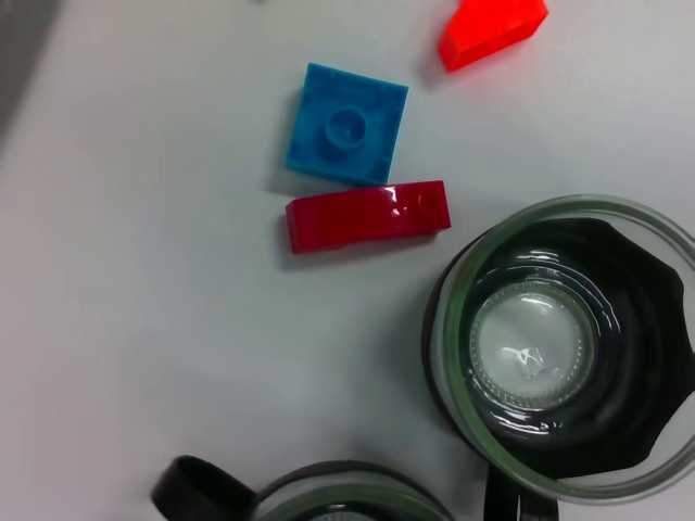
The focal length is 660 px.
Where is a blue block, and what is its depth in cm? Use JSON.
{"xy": [349, 124], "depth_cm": 20.6}
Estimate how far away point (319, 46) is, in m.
0.219
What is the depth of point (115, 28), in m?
0.216
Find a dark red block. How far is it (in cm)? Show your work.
Position in the image: (366, 215)
Endpoints: (288, 227), (447, 205)
Size in pixels = √((447 - 288)² + (227 - 205)²) = 161 px
Physical size ≈ 5.0 cm
Distance from the camera = focal length · physical size / size in pixels = 660 · 5.0 / 161 = 20.5 cm
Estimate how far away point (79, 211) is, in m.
0.209
